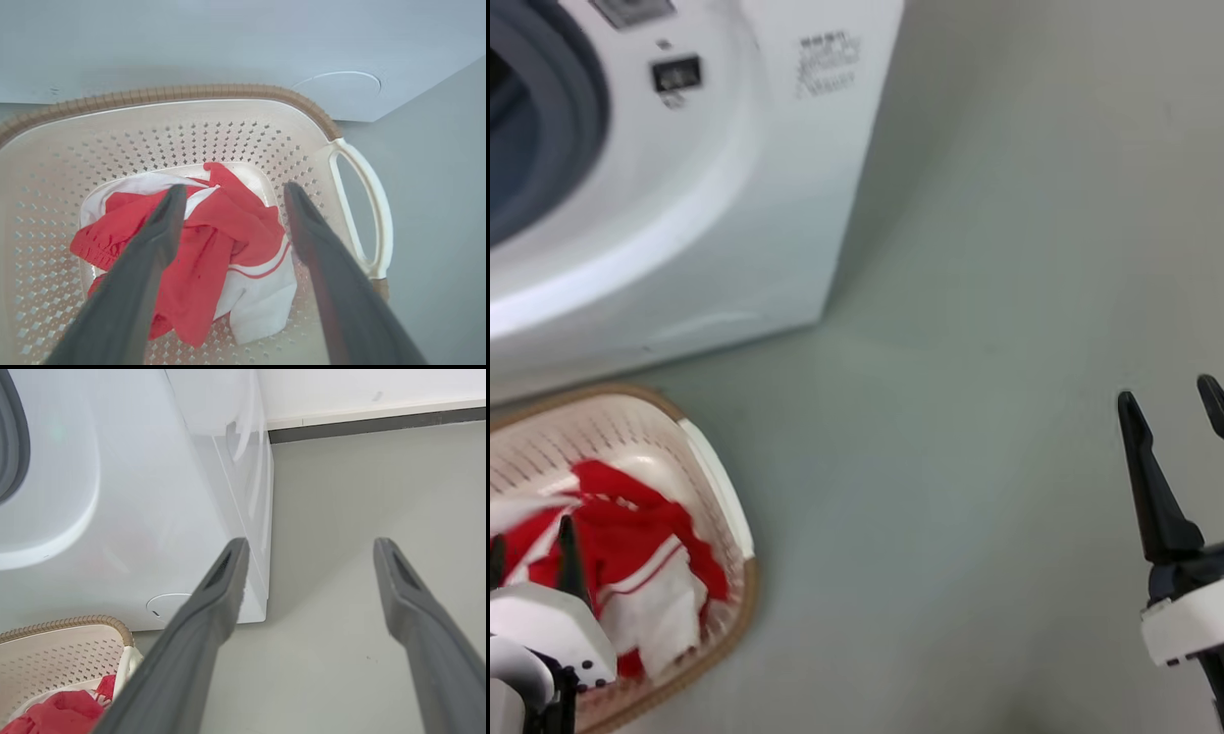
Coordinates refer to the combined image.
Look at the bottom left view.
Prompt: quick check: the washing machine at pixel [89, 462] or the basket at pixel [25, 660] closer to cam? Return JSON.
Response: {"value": "washing machine"}

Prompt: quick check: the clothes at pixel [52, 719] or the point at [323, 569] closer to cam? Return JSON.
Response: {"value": "clothes at pixel [52, 719]"}

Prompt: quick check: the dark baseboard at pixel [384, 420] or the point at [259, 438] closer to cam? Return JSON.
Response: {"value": "point at [259, 438]"}

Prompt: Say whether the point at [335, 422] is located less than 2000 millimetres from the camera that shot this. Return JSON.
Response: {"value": true}

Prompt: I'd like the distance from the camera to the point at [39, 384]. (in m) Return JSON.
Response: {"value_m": 0.277}

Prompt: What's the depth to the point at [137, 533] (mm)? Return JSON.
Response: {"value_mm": 382}

